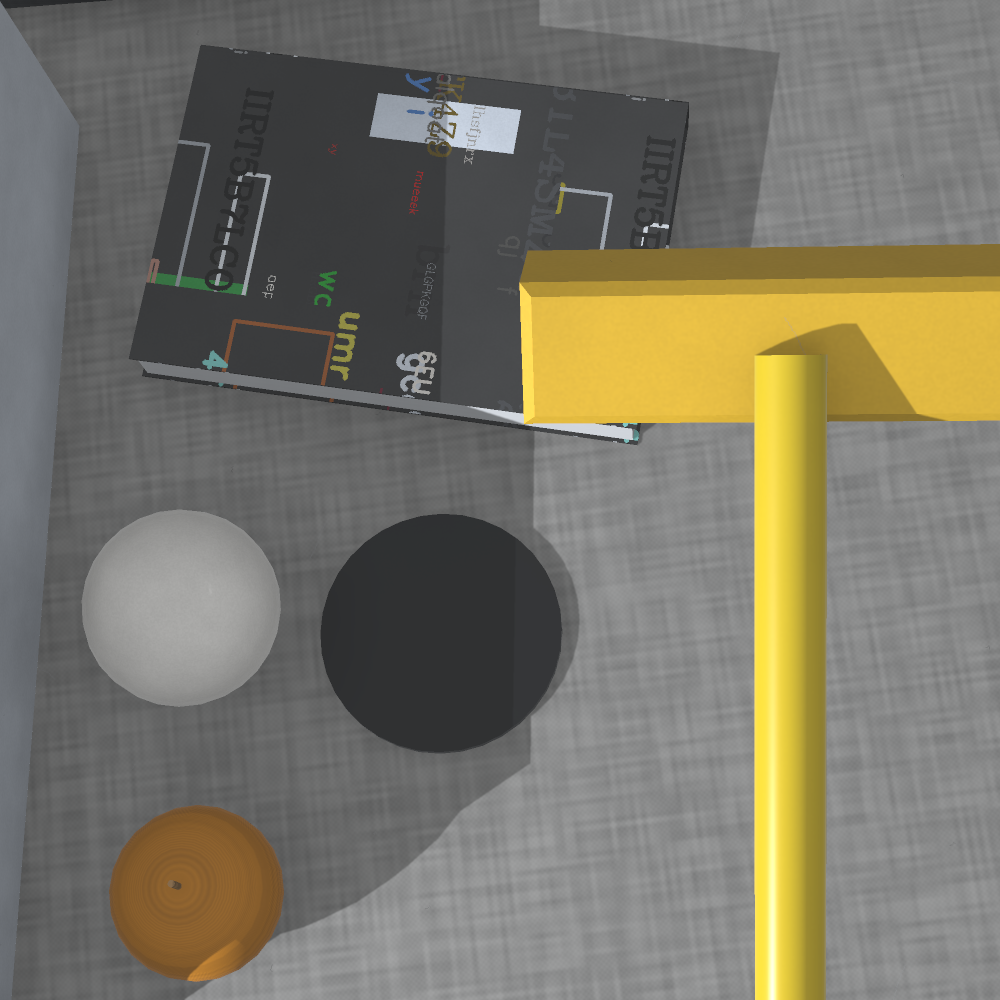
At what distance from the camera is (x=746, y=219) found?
2.658ft

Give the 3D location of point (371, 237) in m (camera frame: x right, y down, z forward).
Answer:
(-0.051, -0.104, 0.798)

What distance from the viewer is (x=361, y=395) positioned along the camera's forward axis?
79.3 centimetres

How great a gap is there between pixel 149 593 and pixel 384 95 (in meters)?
0.234

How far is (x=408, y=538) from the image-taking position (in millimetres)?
782

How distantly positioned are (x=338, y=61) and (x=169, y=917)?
34.9cm

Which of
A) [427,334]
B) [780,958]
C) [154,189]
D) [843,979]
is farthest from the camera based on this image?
[154,189]

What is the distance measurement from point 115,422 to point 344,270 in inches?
4.37

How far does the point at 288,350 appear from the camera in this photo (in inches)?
31.03

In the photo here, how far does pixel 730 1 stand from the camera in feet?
2.745

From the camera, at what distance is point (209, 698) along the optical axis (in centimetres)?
73.8

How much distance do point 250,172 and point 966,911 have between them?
0.396 metres

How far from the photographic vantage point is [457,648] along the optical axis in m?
0.769

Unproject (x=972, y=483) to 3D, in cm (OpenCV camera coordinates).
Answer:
(18.1, -0.6, 77.4)

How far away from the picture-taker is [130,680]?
72.7cm

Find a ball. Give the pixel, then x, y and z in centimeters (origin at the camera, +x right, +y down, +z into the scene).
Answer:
(181, 607), at (-11.2, 3.8, 71.3)

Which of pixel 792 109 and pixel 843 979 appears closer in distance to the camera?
pixel 843 979

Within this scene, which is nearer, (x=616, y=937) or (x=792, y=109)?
(x=616, y=937)
